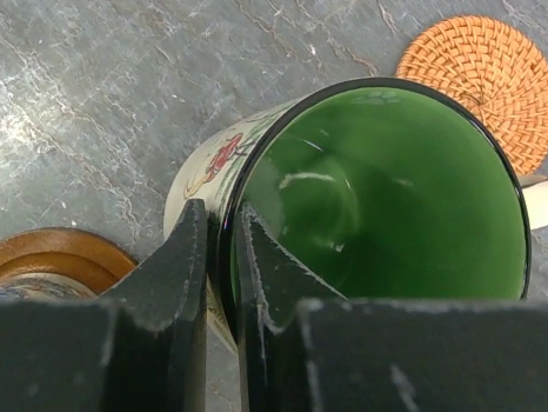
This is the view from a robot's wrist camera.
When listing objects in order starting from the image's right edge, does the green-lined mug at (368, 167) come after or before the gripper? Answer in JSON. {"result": "before"}
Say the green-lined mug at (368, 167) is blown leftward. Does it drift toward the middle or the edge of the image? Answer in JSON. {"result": "the middle"}
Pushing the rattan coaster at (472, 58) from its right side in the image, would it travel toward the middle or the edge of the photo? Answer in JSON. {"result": "the middle"}
